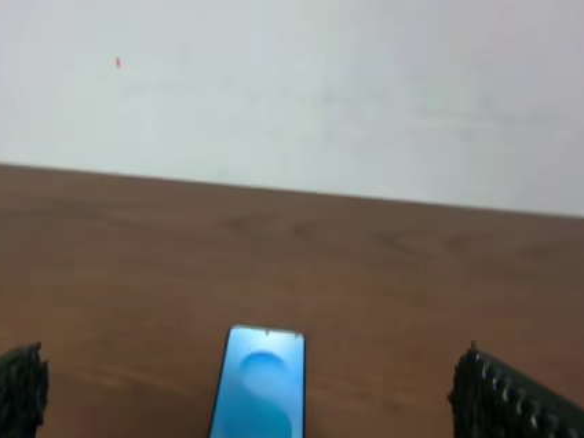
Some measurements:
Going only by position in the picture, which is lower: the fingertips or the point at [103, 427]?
The point at [103, 427] is lower in the picture.
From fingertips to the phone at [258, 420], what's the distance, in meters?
0.292 m away.
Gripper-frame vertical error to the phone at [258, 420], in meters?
Move the gripper 0.233 m down.
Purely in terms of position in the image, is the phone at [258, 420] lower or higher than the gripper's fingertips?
The phone at [258, 420] is lower in the image.
